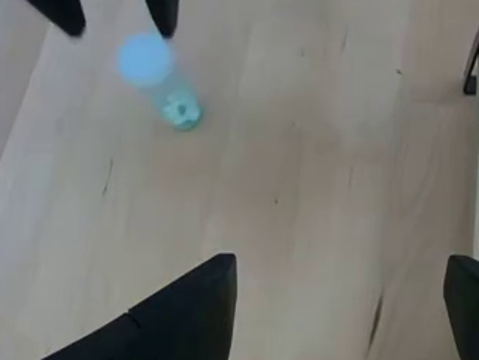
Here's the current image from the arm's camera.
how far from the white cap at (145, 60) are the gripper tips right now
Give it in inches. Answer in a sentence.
The white cap at (145, 60) sits 6.8 in from the gripper's fingertips.
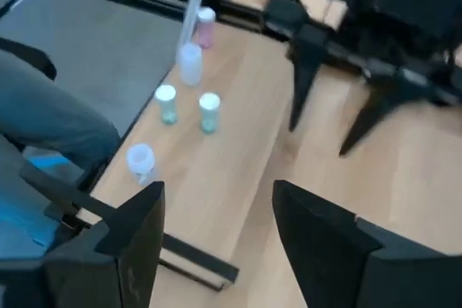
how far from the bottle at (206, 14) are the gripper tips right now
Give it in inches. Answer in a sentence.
The bottle at (206, 14) sits 16.5 in from the gripper's fingertips.
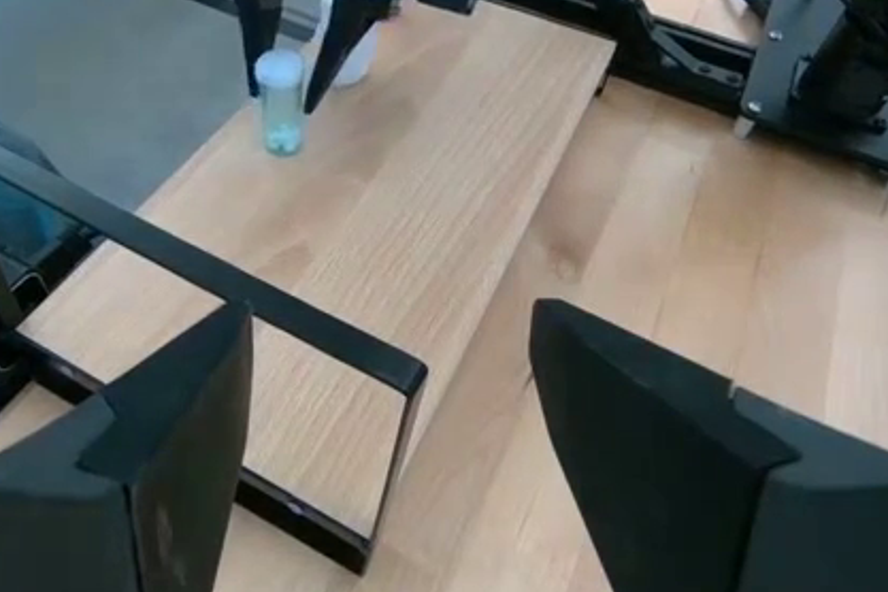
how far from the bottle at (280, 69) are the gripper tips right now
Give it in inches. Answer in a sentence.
The bottle at (280, 69) sits 11.6 in from the gripper's fingertips.
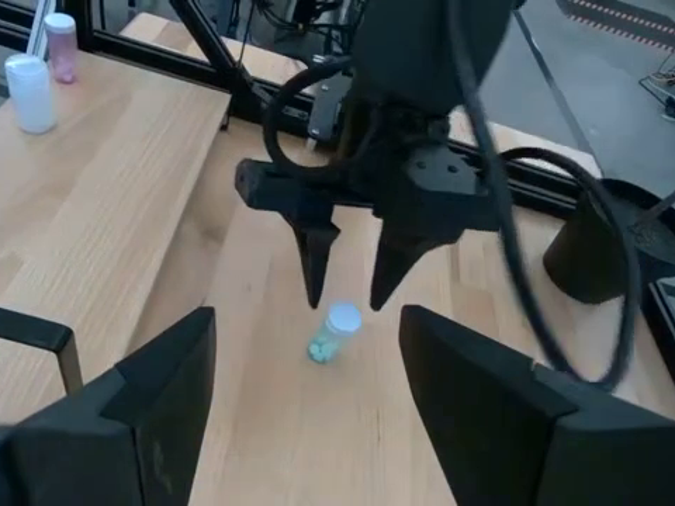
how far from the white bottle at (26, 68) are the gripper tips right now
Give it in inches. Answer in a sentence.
The white bottle at (26, 68) sits 15.3 in from the gripper's fingertips.
